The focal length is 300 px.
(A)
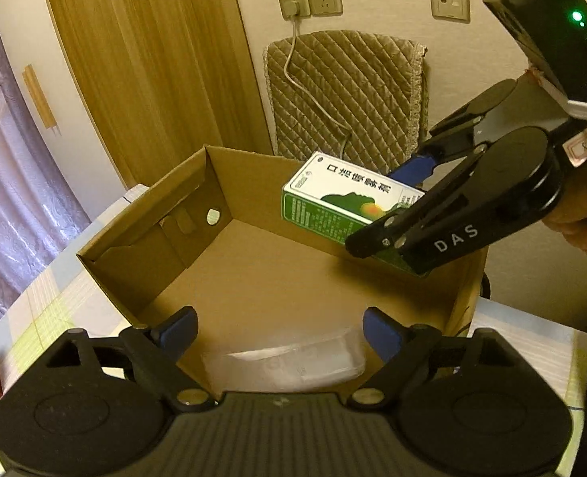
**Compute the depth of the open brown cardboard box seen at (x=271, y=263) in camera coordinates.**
14.6in.

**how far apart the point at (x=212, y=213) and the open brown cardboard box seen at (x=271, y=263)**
4.3in.

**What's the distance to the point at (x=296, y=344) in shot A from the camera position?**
11.3in.

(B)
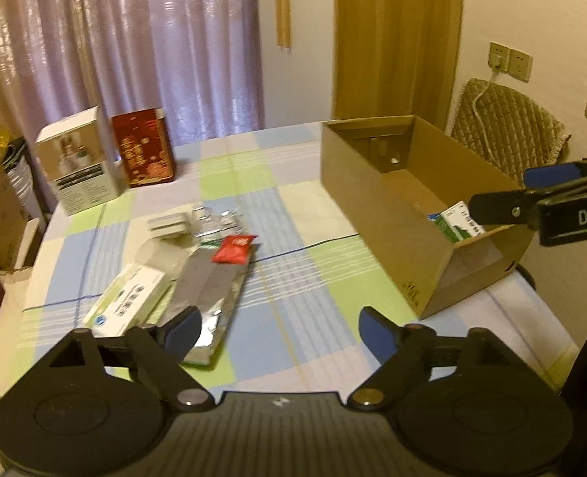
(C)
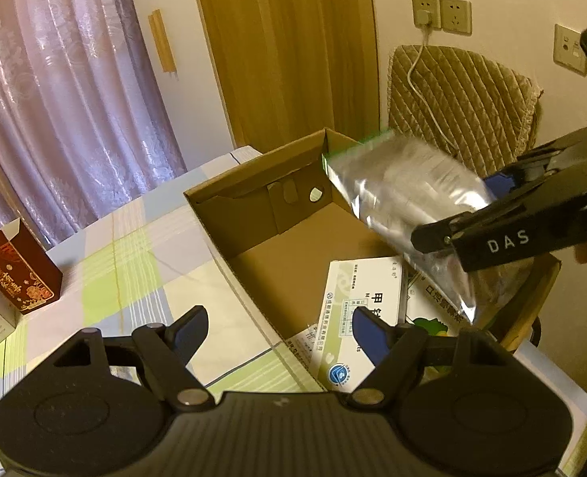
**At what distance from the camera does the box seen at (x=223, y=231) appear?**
14.8in.

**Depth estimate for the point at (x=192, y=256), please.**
16.8in.

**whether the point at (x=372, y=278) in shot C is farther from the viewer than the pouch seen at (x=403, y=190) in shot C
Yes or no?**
Yes.

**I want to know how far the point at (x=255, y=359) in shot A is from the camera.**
10.6in.

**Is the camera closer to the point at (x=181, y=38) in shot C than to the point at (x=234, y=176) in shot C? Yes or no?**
No.

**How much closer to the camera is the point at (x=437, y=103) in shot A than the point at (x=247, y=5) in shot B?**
21.0in.

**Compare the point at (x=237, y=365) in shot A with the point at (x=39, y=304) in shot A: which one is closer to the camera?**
The point at (x=237, y=365) in shot A.

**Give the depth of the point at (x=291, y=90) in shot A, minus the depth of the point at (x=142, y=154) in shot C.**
-22.5in.

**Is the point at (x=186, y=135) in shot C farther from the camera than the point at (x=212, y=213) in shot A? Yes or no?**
Yes.

